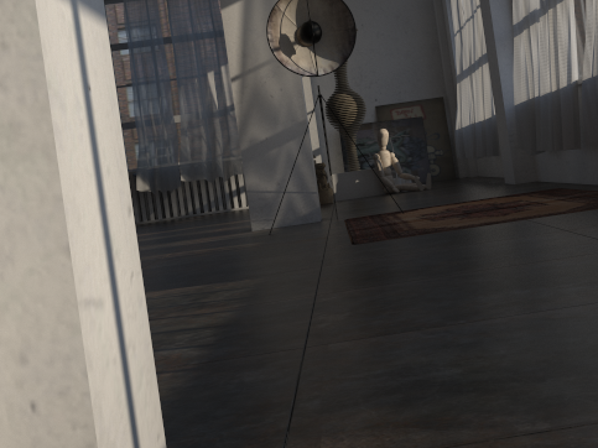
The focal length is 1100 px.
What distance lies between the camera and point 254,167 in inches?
370

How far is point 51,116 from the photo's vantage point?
4.23 feet

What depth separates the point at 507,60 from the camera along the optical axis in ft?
37.1

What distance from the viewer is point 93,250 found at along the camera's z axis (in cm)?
141

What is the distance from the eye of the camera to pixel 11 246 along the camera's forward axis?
4.26 feet

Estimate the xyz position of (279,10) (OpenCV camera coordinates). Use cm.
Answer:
(-16, -172, 880)

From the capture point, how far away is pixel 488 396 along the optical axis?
1.84 meters

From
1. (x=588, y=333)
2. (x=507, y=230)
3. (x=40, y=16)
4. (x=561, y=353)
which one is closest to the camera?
(x=40, y=16)

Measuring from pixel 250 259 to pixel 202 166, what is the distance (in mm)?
11471

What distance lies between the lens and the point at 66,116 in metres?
1.36

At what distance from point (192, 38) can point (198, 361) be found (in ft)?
51.7

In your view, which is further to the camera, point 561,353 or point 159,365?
point 159,365

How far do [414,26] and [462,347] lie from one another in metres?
16.2

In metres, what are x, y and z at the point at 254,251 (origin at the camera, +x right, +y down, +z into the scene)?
(-0.26, 0.16, 6.62)

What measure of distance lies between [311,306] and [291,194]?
234 inches

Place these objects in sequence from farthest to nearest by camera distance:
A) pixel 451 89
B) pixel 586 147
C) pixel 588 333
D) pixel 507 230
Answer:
pixel 451 89 > pixel 586 147 > pixel 507 230 > pixel 588 333

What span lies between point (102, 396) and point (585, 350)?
1070 mm

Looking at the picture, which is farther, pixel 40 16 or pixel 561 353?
pixel 561 353

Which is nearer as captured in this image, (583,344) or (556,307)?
(583,344)

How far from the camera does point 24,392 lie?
4.29 ft

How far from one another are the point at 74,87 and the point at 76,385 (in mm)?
379

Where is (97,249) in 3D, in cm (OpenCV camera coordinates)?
(-25, 3, 143)

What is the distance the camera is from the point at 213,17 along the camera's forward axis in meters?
17.9
